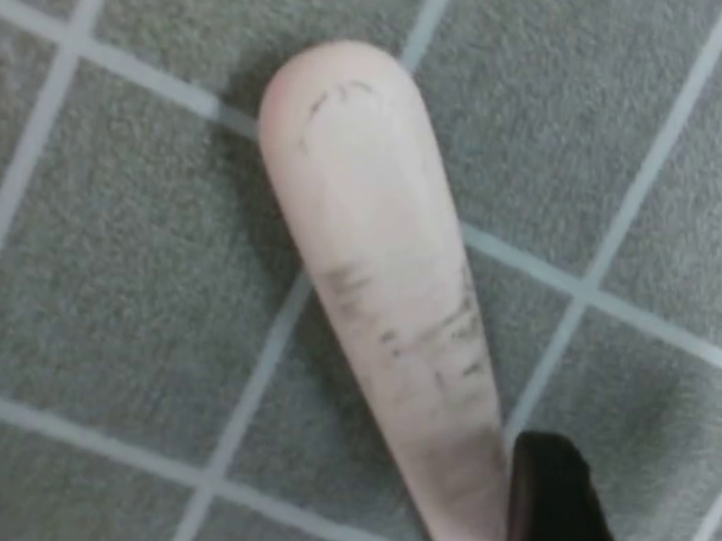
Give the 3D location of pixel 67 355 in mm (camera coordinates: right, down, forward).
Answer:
(-40, 12, 114)

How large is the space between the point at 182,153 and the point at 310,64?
0.023 m

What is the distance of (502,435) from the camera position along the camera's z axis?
119mm

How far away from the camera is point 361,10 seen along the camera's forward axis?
111 mm

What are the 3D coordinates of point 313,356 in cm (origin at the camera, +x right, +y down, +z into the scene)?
(-0.7, 1.2, 12.0)

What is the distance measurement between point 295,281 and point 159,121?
0.028 metres

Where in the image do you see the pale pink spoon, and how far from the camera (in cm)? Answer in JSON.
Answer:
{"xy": [387, 305], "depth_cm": 10.5}

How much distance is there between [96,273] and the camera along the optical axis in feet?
0.369

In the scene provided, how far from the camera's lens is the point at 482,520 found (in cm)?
11.9

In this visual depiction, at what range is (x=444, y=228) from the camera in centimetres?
10.6

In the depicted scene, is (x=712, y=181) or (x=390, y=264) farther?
(x=712, y=181)

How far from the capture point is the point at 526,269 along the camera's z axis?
123mm

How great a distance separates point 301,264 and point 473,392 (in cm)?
3.0

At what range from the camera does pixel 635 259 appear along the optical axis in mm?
126

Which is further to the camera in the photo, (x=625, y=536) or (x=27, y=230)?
(x=625, y=536)

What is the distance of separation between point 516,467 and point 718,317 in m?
0.051

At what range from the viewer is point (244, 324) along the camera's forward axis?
0.118 metres
